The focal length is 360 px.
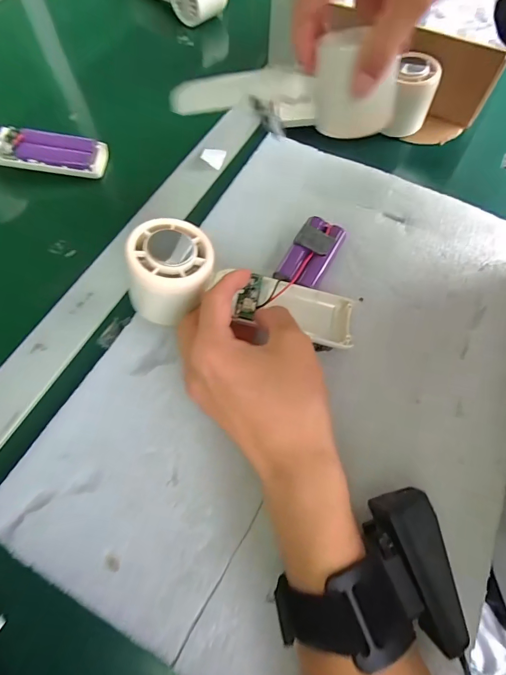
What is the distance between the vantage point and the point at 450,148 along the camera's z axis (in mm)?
385

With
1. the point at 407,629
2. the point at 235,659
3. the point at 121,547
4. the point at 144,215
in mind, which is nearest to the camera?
the point at 407,629

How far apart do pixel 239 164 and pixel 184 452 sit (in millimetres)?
274

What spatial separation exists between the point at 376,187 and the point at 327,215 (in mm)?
61

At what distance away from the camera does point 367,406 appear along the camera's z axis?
24.9 centimetres

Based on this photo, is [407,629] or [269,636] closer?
[407,629]

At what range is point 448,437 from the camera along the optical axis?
0.781ft

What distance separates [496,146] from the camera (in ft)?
1.247

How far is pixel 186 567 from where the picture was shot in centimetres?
20.4

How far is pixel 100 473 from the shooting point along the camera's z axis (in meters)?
0.225

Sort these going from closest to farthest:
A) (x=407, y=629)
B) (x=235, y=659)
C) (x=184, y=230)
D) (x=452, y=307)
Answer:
(x=407, y=629)
(x=235, y=659)
(x=184, y=230)
(x=452, y=307)

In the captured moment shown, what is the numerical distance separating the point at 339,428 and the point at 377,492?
4.4 centimetres

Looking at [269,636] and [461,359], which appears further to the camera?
[461,359]

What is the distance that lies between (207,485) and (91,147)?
330 mm

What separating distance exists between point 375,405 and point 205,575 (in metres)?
0.150

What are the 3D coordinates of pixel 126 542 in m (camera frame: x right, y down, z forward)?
(-0.073, 0.119, 0.209)

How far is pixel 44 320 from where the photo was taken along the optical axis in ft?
0.913

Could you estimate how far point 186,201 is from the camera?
34.5 centimetres

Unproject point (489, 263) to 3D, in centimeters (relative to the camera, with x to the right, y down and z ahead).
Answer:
(20.2, -6.3, 30.6)

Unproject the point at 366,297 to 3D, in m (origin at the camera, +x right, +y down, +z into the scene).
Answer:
(0.091, -0.032, 0.290)

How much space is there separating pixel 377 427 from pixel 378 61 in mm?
229

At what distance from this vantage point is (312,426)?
17.9 centimetres

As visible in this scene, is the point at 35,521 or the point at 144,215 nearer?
the point at 35,521
